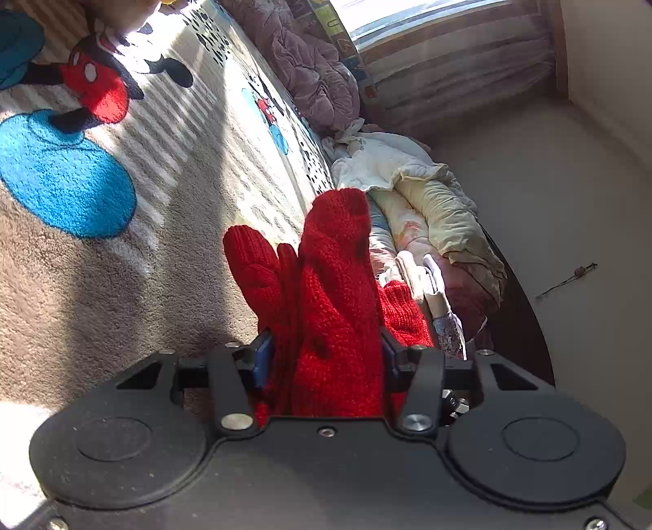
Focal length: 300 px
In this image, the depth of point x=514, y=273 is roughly one thousand three hundred five millimetres.
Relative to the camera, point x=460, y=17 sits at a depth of one thousand two hundred fifty-eight millimetres.
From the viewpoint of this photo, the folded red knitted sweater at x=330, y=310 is one hundred twenty-five millimetres away.
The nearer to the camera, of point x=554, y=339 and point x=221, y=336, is point x=221, y=336.
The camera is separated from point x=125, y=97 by one hundred ninety-seven millimetres.
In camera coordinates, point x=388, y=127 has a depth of one thousand seven hundred ninety-seven millimetres.
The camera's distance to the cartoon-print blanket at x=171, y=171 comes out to two hundred thirty-two millimetres.
